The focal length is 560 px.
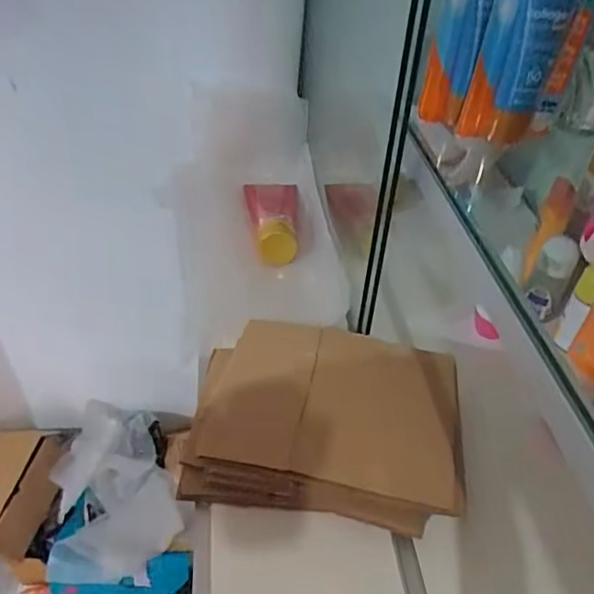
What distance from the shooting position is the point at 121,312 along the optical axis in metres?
1.540

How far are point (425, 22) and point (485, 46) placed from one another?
0.164 feet

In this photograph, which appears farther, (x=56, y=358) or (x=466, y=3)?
(x=56, y=358)

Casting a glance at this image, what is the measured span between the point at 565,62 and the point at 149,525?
1.252m

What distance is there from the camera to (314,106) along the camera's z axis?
810mm

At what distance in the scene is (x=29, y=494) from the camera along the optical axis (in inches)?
47.83

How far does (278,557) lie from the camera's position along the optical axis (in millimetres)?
503

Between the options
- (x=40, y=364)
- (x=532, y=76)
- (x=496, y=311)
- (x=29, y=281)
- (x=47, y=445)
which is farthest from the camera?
(x=40, y=364)

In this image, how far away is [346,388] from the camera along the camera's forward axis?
49.9 centimetres

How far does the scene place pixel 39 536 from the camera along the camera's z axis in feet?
4.180

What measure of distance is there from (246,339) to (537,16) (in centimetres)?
35.4

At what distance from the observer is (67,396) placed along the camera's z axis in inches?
68.72

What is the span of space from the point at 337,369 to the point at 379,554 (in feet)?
0.536

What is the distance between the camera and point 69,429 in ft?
4.702

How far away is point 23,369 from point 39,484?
0.607 meters

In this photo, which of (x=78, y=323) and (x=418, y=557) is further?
(x=78, y=323)

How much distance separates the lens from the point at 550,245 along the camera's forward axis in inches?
24.09

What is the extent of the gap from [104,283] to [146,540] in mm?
649

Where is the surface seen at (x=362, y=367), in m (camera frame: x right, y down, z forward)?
(0.061, 0.065, 0.519)

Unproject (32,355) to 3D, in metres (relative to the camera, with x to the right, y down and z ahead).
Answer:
(-0.804, 0.178, 1.712)

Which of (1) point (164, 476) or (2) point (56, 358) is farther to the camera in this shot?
(2) point (56, 358)

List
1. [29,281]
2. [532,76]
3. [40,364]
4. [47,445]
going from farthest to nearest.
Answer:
[40,364], [29,281], [47,445], [532,76]

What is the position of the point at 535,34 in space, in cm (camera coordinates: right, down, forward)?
(16.6, -18.2, 39.1)
